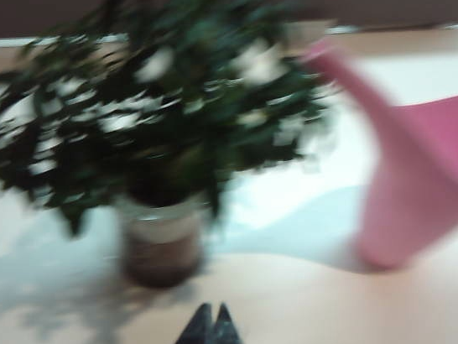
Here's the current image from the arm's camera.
- Which way should I jog the tool to line it up with the can @ <429, 183>, left or right? Tell me briefly.
- In this image, the can @ <429, 183> sits on the gripper's right.
- Quick check: fingertips to the can @ <429, 183>, along the approach axis, how far? Tell me briefly.
- Looking down the gripper's axis, the fingertips are behind the can @ <429, 183> by 21.1 cm.
